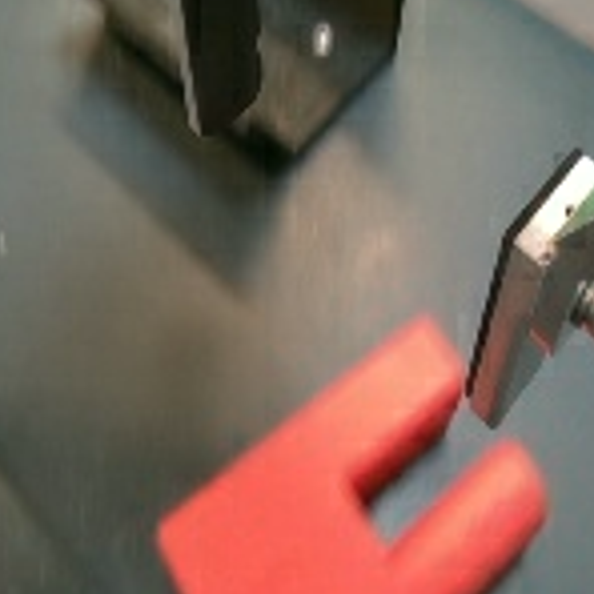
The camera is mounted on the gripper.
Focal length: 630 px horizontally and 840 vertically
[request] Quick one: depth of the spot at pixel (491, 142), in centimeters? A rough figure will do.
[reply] 29
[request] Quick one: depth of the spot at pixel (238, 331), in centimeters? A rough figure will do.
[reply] 23
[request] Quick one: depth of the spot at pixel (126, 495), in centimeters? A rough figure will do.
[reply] 20
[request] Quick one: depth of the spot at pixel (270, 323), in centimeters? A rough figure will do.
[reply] 24
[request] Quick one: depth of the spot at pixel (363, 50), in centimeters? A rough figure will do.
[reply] 30
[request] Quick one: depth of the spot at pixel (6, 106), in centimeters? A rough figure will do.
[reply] 28
